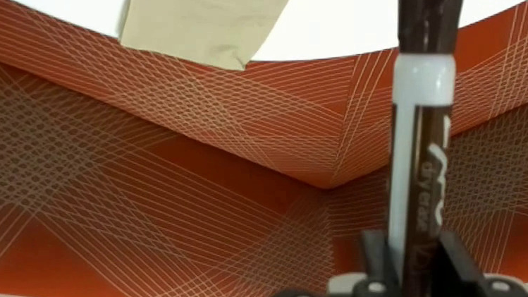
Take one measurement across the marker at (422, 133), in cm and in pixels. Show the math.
Actual size ≈ 1.5 cm
Opposite edges: (392, 132), (448, 135)
Apparent size = √((448 - 392)² + (135 - 132)²) = 56 px
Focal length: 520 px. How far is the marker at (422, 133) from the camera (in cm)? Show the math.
Depth = focal length · actual size / apparent size = 520 · 1.5 / 56 = 13.9 cm
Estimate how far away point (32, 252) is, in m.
0.81
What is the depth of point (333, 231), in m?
1.36
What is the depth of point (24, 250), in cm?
79.6
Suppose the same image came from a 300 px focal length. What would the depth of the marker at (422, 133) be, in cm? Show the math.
Depth = focal length · actual size / apparent size = 300 · 1.5 / 56 = 8.0 cm
